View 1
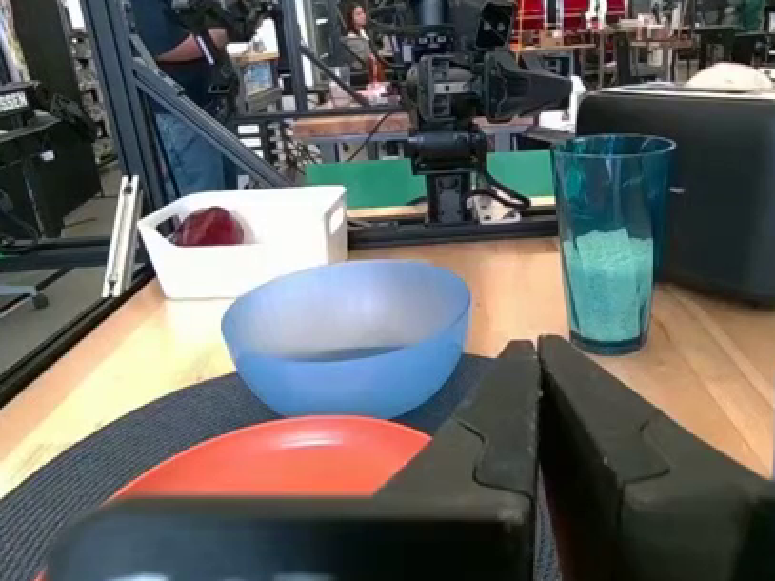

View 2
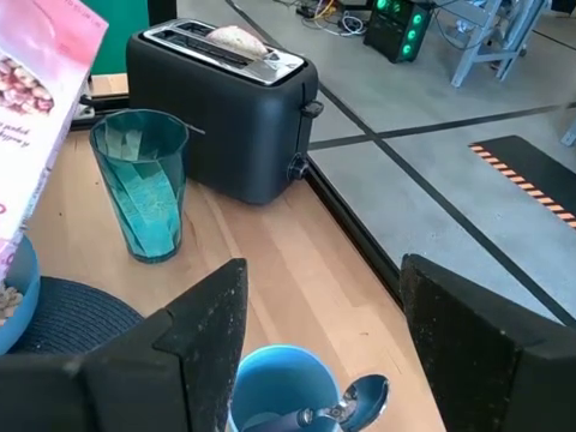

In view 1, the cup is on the right.
